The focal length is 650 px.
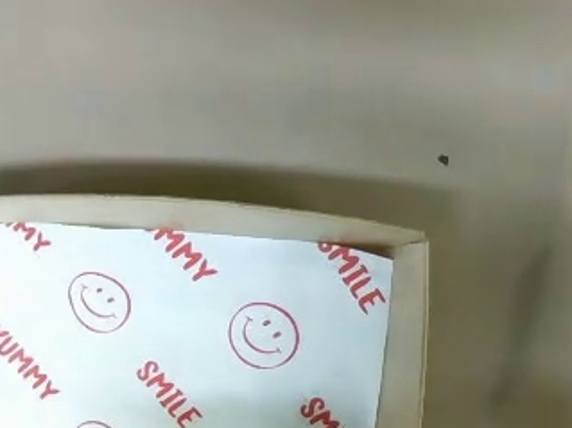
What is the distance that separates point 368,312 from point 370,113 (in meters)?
0.047

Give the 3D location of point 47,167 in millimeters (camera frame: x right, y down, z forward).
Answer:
(-63, -13, 163)

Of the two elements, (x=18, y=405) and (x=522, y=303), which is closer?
(x=522, y=303)

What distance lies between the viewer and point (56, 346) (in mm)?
166

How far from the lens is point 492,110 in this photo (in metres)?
0.144

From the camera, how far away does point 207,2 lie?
0.151 meters

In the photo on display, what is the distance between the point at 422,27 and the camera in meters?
0.144

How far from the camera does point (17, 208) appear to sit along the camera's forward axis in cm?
15.2

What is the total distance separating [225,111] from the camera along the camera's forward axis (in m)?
0.154

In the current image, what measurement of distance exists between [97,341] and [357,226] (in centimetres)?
7.5

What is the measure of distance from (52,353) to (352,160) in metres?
0.095

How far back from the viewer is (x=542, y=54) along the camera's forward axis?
0.140 meters

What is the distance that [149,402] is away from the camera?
0.164 metres

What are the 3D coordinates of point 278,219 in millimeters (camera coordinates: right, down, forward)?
(-2, 1, 146)

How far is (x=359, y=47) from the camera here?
14.7 cm

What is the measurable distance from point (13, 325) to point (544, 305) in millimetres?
139

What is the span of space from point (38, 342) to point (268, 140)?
83 millimetres

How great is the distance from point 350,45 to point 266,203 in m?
0.042

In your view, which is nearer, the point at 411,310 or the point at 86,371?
the point at 411,310

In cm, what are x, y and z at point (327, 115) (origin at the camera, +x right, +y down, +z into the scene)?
(0.9, -2.3, 15.0)
